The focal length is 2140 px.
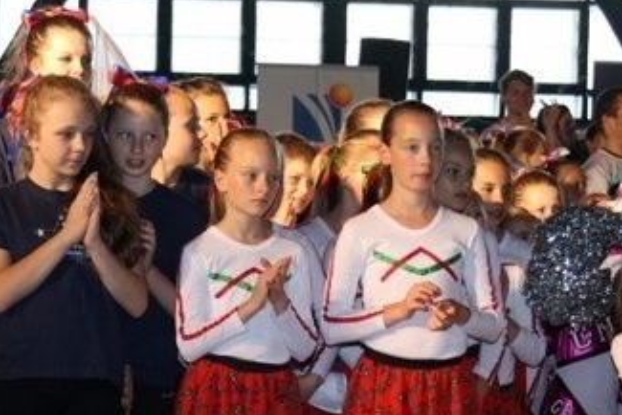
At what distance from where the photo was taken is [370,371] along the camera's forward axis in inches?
248

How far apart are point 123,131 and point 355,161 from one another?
109 cm

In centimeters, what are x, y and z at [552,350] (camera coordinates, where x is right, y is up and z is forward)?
(85, -51, 760)

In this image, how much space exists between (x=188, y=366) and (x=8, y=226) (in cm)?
71

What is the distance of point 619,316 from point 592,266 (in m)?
0.19

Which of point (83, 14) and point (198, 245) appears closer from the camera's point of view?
point (198, 245)

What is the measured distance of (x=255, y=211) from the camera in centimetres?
629

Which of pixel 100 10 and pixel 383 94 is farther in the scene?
pixel 100 10

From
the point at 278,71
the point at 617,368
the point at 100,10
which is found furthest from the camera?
the point at 100,10

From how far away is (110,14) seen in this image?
23.7m

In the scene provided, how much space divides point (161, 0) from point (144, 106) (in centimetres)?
1761

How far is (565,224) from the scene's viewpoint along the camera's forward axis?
23.6ft

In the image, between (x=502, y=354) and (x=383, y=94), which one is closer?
(x=502, y=354)

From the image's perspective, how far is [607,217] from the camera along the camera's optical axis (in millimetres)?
7241

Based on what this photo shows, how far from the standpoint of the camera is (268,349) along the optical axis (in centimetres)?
627

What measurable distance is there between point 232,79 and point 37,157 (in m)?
17.9

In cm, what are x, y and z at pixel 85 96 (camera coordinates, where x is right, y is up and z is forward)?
(-64, 32, 612)

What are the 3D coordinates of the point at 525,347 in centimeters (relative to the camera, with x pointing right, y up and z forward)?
(70, -46, 705)

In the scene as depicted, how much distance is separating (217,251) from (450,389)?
0.79 meters

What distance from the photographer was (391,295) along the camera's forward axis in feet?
20.6

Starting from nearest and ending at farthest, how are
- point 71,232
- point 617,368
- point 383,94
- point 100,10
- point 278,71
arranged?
1. point 71,232
2. point 617,368
3. point 278,71
4. point 383,94
5. point 100,10

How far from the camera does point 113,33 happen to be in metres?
23.5

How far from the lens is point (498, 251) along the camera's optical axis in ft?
23.1
